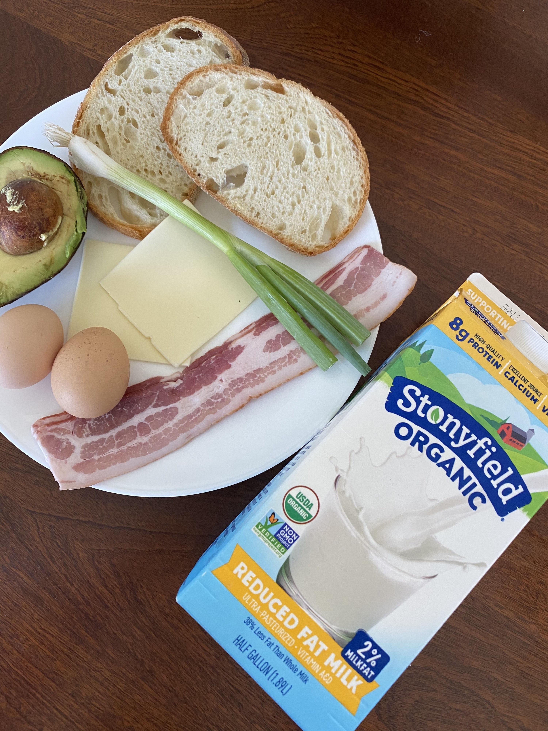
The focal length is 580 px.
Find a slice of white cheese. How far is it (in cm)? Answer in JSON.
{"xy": [178, 289], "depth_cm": 37.5}
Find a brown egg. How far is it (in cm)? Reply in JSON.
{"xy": [91, 373], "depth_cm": 32.6}
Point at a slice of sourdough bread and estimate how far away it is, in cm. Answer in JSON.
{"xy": [140, 115], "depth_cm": 39.0}
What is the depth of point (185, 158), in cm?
37.9
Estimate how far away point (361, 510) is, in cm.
28.3
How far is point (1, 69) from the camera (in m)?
0.401
